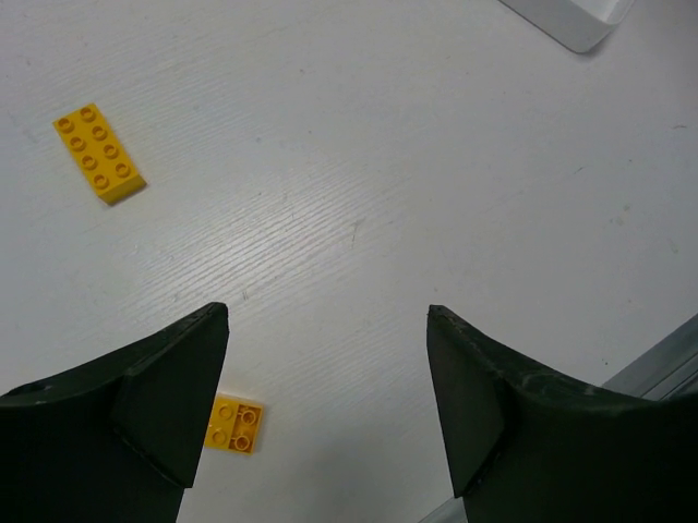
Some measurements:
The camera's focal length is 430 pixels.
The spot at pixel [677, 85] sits 398 mm from the camera.
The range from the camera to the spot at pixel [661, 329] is 353 mm.
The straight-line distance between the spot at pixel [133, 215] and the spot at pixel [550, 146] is 344 mm.
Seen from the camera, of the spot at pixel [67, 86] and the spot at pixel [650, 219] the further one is the spot at pixel [650, 219].
